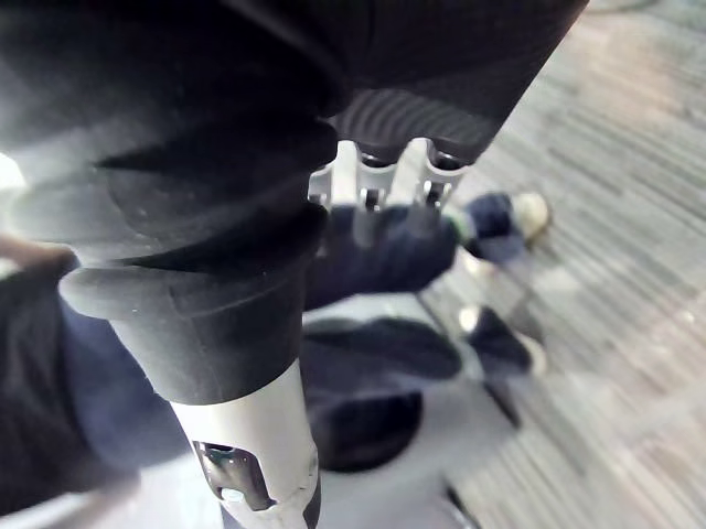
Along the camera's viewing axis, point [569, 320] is 667 millimetres out.
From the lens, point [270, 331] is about 71 millimetres away.
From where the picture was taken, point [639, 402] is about 605 millimetres away.
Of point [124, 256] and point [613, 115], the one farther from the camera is point [613, 115].
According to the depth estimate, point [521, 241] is 712 millimetres from the camera.
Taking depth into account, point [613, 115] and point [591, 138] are 44 millimetres apart.
